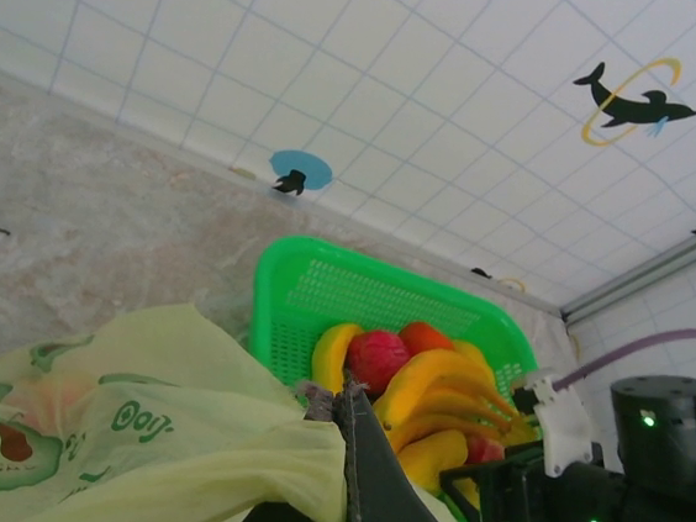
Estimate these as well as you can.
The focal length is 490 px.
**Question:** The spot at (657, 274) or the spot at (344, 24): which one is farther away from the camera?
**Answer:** the spot at (657, 274)

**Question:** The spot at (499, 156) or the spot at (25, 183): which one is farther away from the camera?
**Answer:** the spot at (499, 156)

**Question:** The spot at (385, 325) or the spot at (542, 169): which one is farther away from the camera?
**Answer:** the spot at (542, 169)

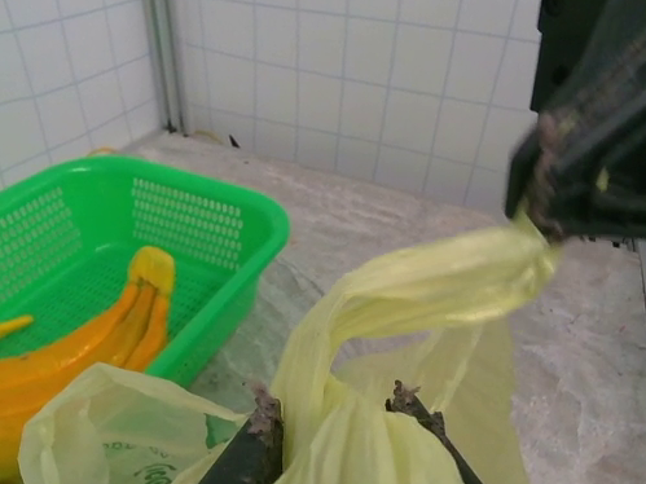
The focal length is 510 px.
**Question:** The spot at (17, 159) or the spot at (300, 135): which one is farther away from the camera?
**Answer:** the spot at (300, 135)

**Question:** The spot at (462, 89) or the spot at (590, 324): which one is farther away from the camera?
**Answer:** the spot at (462, 89)

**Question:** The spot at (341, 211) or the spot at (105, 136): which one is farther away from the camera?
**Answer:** the spot at (105, 136)

